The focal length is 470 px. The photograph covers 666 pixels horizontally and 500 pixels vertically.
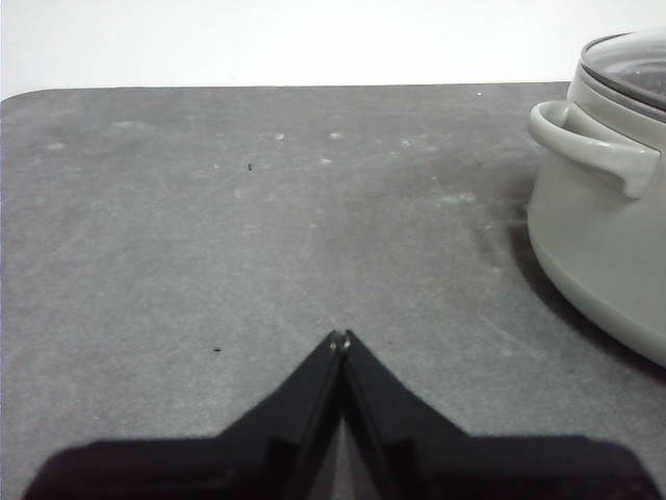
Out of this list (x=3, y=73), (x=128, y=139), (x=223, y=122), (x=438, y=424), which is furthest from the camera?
(x=3, y=73)

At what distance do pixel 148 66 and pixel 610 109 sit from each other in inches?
24.63

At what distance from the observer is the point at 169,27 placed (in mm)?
647

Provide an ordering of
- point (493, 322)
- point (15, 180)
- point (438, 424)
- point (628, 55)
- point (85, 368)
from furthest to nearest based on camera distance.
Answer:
point (15, 180)
point (628, 55)
point (493, 322)
point (85, 368)
point (438, 424)

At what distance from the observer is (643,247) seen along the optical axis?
0.751ft

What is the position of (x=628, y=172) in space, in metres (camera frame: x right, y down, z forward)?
(0.131, -0.036, 0.217)

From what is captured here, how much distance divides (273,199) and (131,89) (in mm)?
399

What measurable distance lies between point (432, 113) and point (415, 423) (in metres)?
0.585

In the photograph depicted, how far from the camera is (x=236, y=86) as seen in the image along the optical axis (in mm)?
696

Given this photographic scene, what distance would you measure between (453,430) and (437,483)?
3.1 cm

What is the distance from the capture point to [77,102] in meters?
0.631

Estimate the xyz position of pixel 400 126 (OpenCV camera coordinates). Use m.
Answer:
(0.072, -0.151, 0.576)

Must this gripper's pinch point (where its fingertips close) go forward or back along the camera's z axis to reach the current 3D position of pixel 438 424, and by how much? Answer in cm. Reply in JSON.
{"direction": "back", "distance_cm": 5.0}

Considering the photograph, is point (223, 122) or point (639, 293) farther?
point (223, 122)

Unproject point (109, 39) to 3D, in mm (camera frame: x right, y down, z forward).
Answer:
(-316, -289, 649)

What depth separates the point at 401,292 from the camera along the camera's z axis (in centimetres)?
31.9

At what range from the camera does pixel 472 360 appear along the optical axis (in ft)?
0.885

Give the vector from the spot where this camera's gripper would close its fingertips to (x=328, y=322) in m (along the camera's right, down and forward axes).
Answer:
(-0.008, 0.018, 0.160)

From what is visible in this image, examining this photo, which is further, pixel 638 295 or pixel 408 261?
pixel 408 261

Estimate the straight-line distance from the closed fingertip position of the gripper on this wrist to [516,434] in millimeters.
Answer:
144

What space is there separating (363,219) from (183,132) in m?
0.273

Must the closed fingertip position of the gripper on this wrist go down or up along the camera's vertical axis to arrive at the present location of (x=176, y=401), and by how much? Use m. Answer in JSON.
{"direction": "down", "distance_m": 0.051}

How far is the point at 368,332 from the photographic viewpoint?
287mm

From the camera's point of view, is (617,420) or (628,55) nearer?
(617,420)

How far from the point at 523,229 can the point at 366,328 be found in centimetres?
17.8

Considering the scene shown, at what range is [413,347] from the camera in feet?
0.911

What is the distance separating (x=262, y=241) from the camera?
0.365 m
